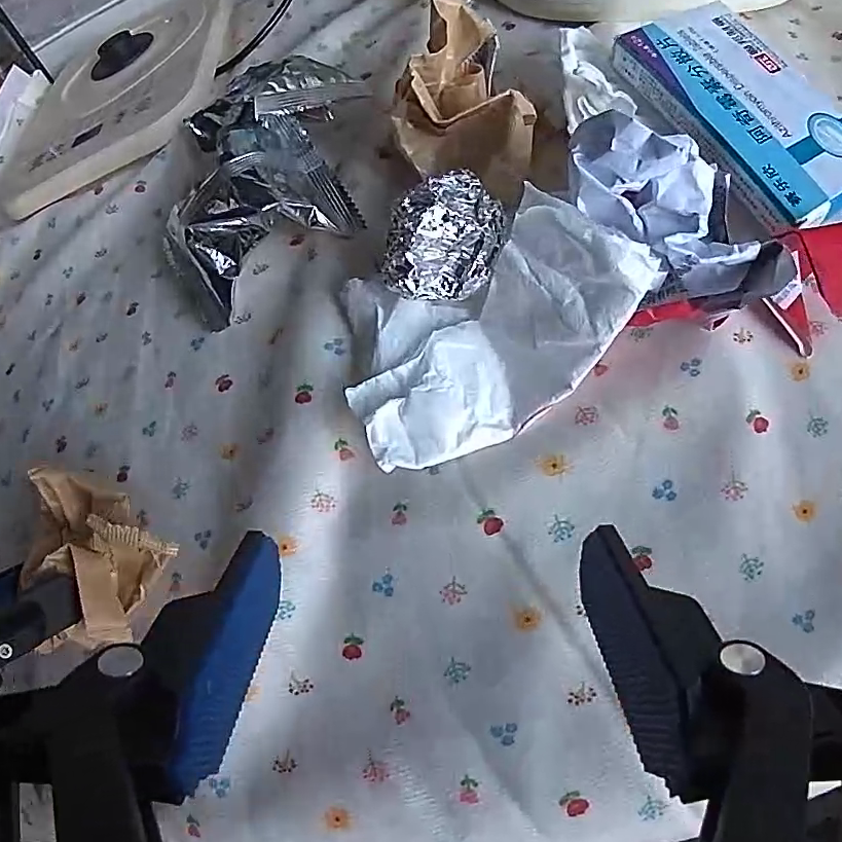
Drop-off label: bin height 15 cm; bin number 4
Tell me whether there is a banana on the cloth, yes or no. No, there isn't.
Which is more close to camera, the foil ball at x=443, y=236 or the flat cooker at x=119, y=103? I'd say the foil ball.
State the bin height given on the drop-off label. 15 cm
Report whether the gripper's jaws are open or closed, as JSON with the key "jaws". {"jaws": "open"}
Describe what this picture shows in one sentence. A gripper with two dark jaws is held over a patterned cloth scattered with crumpled paper, foil, shiny wrappers and a medicine box.
